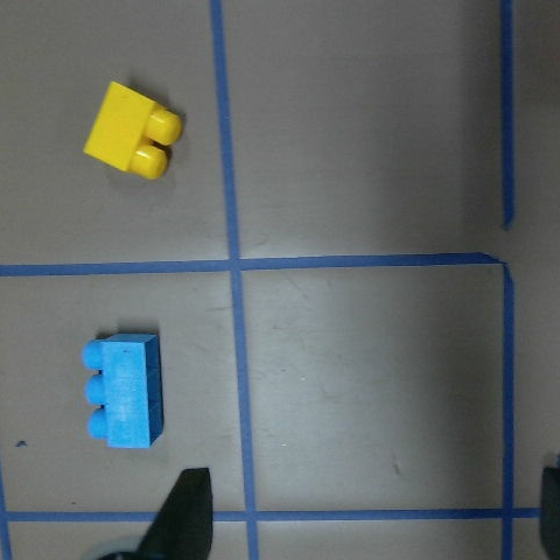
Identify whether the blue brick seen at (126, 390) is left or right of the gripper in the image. Hmm, left.
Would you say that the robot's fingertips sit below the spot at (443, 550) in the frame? No.
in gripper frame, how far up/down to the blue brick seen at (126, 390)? Move the gripper 6.9 cm down.
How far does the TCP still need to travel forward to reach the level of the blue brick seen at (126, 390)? I'd say 29.5 cm.
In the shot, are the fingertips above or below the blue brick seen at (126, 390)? In the shot, the fingertips are below the blue brick seen at (126, 390).
